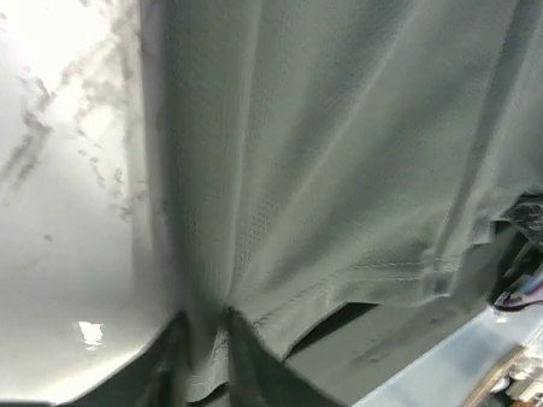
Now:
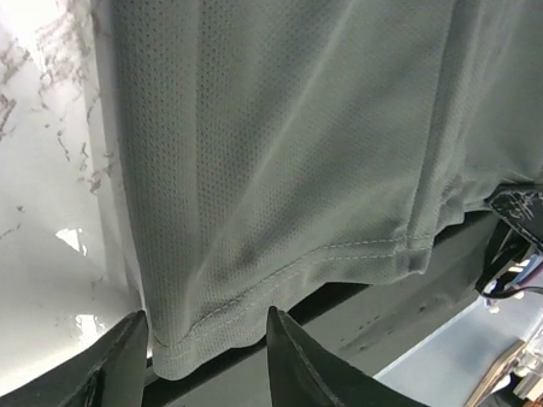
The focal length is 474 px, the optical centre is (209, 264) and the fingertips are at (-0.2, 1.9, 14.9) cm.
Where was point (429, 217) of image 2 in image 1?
[459, 240]
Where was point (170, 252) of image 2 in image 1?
[202, 280]
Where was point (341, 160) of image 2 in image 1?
[378, 184]
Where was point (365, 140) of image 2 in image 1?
[405, 164]
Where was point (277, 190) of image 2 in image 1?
[312, 215]
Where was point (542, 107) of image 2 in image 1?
out of view
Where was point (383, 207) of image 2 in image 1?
[415, 230]
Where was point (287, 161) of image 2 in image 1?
[325, 186]
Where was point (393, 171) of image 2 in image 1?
[429, 195]
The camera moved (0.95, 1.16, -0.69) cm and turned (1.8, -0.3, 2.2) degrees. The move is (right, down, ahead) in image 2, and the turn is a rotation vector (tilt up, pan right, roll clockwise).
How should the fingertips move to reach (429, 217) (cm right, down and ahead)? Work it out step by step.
In image 1: (459, 240)
Lens distortion: small
With the camera's turn undone = (459, 240) rotated by (-1.8, 0.3, -2.2) degrees = (461, 245)
Shift in x = 461 - 429 = 32 px
Pixels from centre = 461 - 209 = 252 px
Depth = (focal length * move right - pixels from centre * move ahead) / shift = (474 * 0.95 - 252 * (-0.69)) / 32 = (450.3 - (-173.88)) / 32 = 624.18 / 32 = 19.5 cm
Right of the camera = (x - centre x) * depth / focal length = (429 - 209) * 19.5 / 474 = 9.1 cm
Down from the camera = (y - centre y) * depth / focal length = (217 - 264) * 19.5 / 474 = -1.9 cm
From the fingertips = (right, down, depth) - fingertips = (9.1, -1.9, 19.5) - (-0.2, 1.9, 14.9) = (9.3, -3.8, 4.6) cm
Between the fingers? no
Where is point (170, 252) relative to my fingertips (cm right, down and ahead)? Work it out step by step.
In image 1: (202, 280)
Lens distortion: small
With the camera's turn undone = (202, 280) rotated by (-1.8, 0.3, -2.2) degrees = (205, 295)
Shift in y = 295 - 252 = 43 px
Pixels from centre = 295 - 264 = 31 px
Depth = (focal length * move down - pixels from centre * move ahead) / shift = (474 * 1.16 - 31 * (-0.69)) / 43 = (549.84 - (-21.39)) / 43 = 571.23 / 43 = 13.3 cm
Right of the camera = (x - centre x) * depth / focal length = (170 - 209) * 13.3 / 474 = -1.1 cm
Down from the camera = (y - centre y) * depth / focal length = (252 - 264) * 13.3 / 474 = -0.3 cm
From the fingertips = (right, down, depth) - fingertips = (-1.1, -0.3, 13.3) - (-0.2, 1.9, 14.9) = (-0.9, -2.2, -1.6) cm
Between the fingers? no
